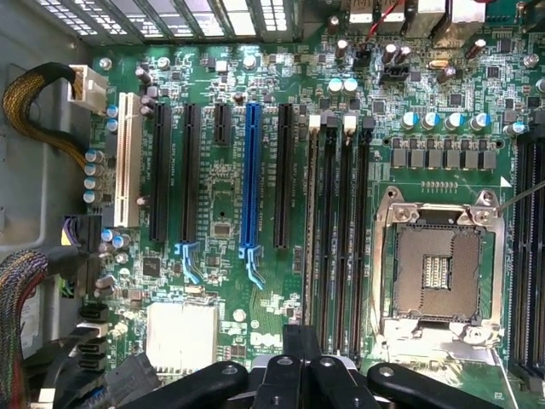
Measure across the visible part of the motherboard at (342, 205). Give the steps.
Real size ≈ 27.8 cm
Endpoints: (88, 205), (520, 205)
Apparent size = 520 − 88 = 432 px
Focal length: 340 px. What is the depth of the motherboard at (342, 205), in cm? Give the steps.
Distance from the camera = focal length × real size ÷ apparent size = 340 × 27.8 ÷ 432 = 21.9 cm
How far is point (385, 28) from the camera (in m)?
0.203
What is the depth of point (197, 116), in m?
0.218
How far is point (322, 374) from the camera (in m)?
0.093
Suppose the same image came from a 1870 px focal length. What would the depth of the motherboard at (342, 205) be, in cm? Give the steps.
Distance from the camera = focal length × real size ÷ apparent size = 1870 × 27.8 ÷ 432 = 120.3 cm
